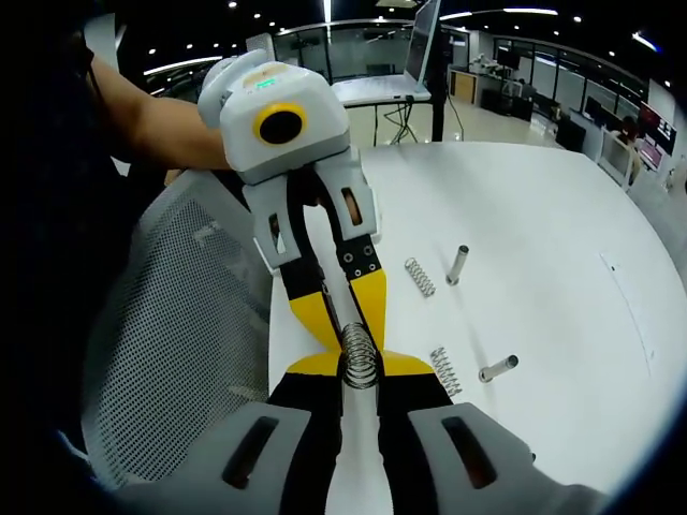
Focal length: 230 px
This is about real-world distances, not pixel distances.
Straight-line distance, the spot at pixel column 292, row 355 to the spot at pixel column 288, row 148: 8.0 in.
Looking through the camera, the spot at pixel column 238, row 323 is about 9.9 in away.
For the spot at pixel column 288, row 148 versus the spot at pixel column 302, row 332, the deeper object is the spot at pixel column 302, row 332.
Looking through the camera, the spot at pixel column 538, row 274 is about 9.5 in away.
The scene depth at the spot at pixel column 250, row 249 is 12.2 in.
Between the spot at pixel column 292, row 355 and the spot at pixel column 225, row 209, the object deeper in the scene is the spot at pixel column 225, row 209.
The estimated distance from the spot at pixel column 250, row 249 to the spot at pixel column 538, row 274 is 16.4 in.
